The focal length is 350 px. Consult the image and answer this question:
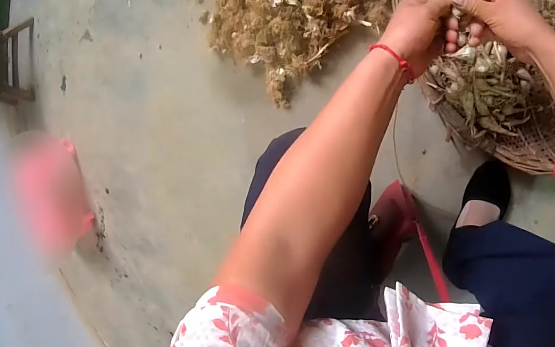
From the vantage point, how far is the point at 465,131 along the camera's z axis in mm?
445

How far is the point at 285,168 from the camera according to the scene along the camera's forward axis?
30.9cm

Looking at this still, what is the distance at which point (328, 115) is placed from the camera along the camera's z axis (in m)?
0.311

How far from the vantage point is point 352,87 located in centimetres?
31.3

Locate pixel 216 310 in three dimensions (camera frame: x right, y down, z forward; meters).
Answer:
(-0.048, 0.093, 0.226)

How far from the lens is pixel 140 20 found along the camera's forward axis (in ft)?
2.142

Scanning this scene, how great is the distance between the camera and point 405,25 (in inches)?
12.11

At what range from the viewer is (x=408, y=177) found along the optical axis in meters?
0.584

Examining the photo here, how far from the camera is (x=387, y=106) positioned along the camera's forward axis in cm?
31.9

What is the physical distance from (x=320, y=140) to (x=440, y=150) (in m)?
0.344

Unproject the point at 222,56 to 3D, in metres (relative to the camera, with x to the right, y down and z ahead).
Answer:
(-0.112, -0.210, 0.614)

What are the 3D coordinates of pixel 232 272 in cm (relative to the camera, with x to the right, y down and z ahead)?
(-4.0, 7.8, 27.0)

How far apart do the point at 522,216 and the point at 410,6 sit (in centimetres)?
47.6

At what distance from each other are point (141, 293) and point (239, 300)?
0.802 m

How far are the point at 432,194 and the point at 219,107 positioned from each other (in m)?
0.430

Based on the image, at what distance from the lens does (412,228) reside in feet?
1.344
